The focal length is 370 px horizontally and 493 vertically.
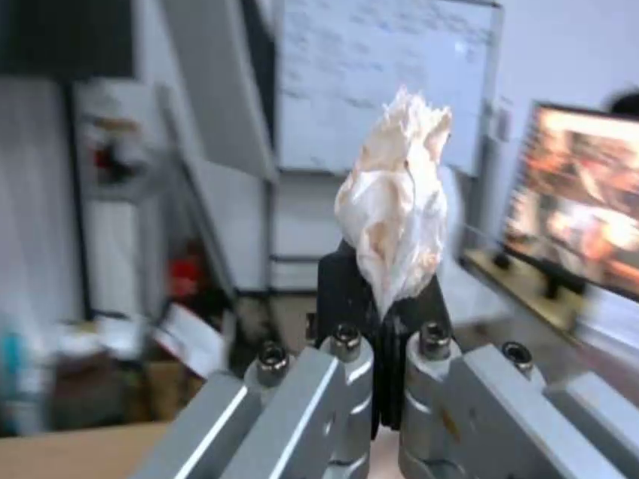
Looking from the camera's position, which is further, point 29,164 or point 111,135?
point 111,135

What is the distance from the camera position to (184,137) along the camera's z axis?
100.52 inches

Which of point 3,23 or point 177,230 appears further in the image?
point 177,230

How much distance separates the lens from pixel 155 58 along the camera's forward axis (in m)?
2.389

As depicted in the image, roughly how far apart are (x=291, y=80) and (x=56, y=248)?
5.352 feet

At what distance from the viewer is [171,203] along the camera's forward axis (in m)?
2.334

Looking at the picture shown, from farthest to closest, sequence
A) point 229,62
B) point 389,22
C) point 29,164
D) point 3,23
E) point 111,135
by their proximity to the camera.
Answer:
point 389,22, point 111,135, point 229,62, point 29,164, point 3,23

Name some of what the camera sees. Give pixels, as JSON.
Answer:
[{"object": "crumpled white tissue", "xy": [397, 202]}]

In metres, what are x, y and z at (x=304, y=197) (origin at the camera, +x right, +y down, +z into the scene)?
(-0.111, -0.241, 2.824)

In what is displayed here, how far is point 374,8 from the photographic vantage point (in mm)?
2395

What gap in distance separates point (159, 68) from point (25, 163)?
5.309 feet

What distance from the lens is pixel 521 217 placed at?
1.106 meters

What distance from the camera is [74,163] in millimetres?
1071

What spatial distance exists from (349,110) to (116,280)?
5.377 feet

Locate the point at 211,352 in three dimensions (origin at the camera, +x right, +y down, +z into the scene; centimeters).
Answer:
(-51.5, 40.3, 176.3)

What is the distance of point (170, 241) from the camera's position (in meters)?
2.351

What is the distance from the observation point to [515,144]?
9.363 ft

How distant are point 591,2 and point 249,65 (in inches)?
110.44
